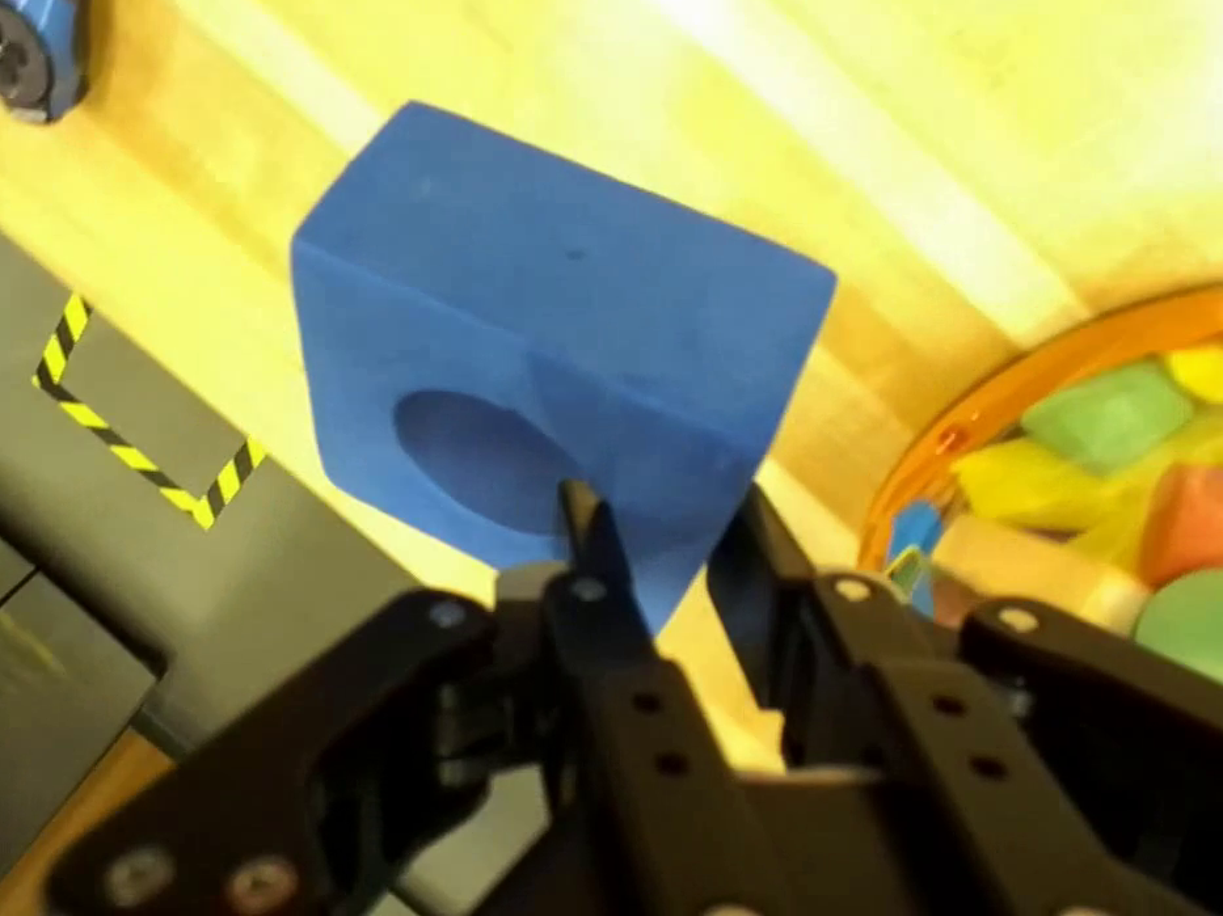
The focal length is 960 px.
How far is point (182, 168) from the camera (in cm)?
44.9
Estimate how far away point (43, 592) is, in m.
2.391
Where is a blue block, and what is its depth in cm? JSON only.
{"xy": [559, 262], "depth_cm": 15.1}
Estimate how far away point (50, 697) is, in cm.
228.3
